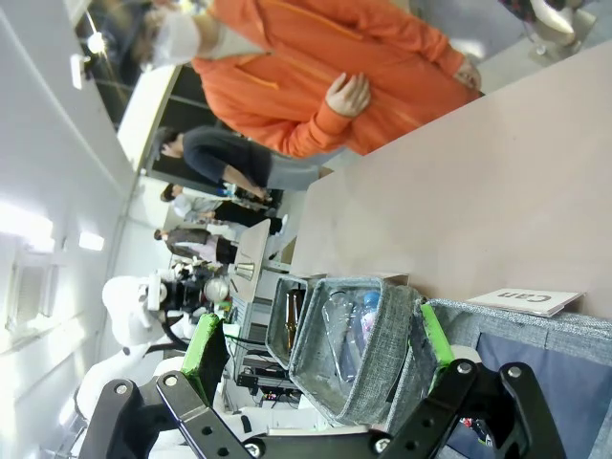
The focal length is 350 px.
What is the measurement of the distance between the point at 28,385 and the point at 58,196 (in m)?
1.832

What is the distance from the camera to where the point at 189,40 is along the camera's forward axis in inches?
26.22

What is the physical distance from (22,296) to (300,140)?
2.714 m

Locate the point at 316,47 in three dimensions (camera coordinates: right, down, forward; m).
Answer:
(0.022, -0.433, 0.722)

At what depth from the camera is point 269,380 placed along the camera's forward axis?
2.205m

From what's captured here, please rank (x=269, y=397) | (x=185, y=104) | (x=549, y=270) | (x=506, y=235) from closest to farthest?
1. (x=549, y=270)
2. (x=506, y=235)
3. (x=269, y=397)
4. (x=185, y=104)

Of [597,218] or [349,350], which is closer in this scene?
[597,218]

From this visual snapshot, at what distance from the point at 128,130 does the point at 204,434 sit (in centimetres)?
563.3

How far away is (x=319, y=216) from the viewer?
106.9cm

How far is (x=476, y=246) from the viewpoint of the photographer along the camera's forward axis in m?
0.450

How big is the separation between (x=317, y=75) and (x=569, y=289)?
70.0 cm

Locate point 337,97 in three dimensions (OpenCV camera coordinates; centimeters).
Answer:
(7.1, -32.2, 76.4)

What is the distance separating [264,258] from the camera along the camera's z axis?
2457 millimetres

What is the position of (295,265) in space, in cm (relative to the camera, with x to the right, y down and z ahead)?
(-3.6, 9.8, 117.0)

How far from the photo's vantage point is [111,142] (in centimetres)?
368.4

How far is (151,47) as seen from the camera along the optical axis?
640 mm

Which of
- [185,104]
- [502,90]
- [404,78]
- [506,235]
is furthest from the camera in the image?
[185,104]

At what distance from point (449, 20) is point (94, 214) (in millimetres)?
4161

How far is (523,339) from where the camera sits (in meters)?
0.327

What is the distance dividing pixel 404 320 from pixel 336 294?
0.262 meters

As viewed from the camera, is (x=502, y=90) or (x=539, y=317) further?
(x=502, y=90)

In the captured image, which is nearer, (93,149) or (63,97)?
(63,97)

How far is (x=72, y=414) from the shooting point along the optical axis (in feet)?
11.378
